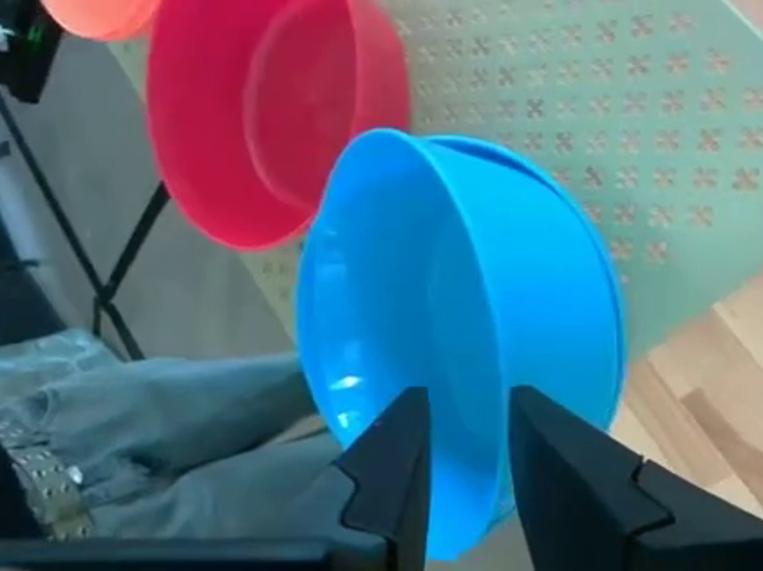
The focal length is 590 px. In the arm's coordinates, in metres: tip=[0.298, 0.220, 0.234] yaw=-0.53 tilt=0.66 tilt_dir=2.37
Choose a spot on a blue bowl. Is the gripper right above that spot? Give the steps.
Blue bowl: at (395, 311)
Spot straight below the gripper: (576, 365)
Error right in the image ≈ -0.075 m
Error up in the image ≈ 0.001 m
Image right, in the arm's axes = (cos(yaw), sin(yaw)) = (cos(-0.53), sin(-0.53)) = (0.863, -0.506)
Image up, in the arm's axes = (-sin(yaw), cos(yaw)) = (0.506, 0.863)
Move = error right × image right + error up × image up = -0.075 × (0.863, -0.506) + 0.001 × (0.506, 0.863) = (-0.064, 0.039) m
Goal = tip + move = (0.298, 0.220) + (-0.064, 0.039) = (0.234, 0.259) m
Length of the move = √((-0.064)² + 0.039²) = 0.075 m
Lined up (within 0.02 m)? 0.075 ≥ 0.02, so no
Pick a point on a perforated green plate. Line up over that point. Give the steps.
Perforated green plate: at (635, 87)
Spot straight below the gripper: (576, 365)
Error right in the image ≈ -0.012 m, after correcting for the viewing angle (in raw pixels, the point is right of the landing spot)
Error up in the image ≈ 0.073 m
Image right, in the arm's axes = (cos(yaw), sin(yaw)) = (cos(-0.53), sin(-0.53)) = (0.863, -0.506)
Image up, in the arm's axes = (-sin(yaw), cos(yaw)) = (0.506, 0.863)
Move = error right × image right + error up × image up = -0.012 × (0.863, -0.506) + 0.073 × (0.506, 0.863) = (0.027, 0.069) m
Goal = tip + move = (0.298, 0.220) + (0.027, 0.069) = (0.325, 0.289) m
Length of the move = √(0.027² + 0.069²) = 0.074 m
Lined up to begin with (within 0.02 m)? 0.074 ≥ 0.02, so no
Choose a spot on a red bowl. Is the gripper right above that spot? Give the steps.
Red bowl: at (277, 71)
Spot straight below the gripper: (576, 365)
Error right in the image ≈ -0.166 m
Error up in the image ≈ 0.094 m
Image right, in the arm's axes = (cos(yaw), sin(yaw)) = (cos(-0.53), sin(-0.53)) = (0.863, -0.506)
Image up, in the arm's axes = (-sin(yaw), cos(yaw)) = (0.506, 0.863)
Move = error right × image right + error up × image up = -0.166 × (0.863, -0.506) + 0.094 × (0.506, 0.863) = (-0.096, 0.165) m
Goal = tip + move = (0.298, 0.220) + (-0.096, 0.165) = (0.202, 0.385) m
Length of the move = √((-0.096)² + 0.165²) = 0.191 m
Lined up (within 0.02 m)? 0.191 ≥ 0.02, so no
